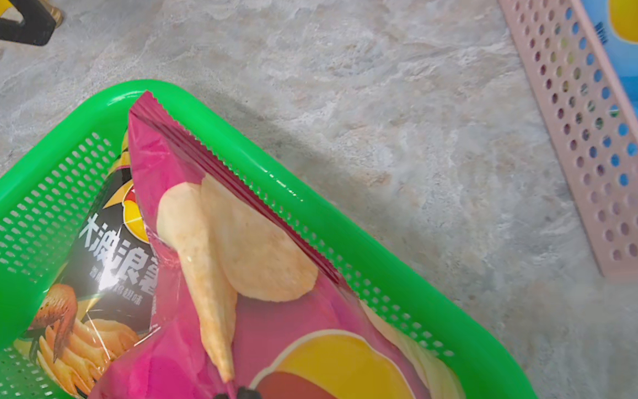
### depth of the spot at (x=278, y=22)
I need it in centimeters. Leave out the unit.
44.0

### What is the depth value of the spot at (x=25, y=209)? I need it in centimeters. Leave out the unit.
25.9

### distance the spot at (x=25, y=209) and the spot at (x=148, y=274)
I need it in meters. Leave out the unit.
0.132

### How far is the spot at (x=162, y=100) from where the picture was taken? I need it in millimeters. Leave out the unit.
278

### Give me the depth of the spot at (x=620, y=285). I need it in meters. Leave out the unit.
0.347

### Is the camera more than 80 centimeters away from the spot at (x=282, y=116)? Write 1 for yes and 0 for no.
0

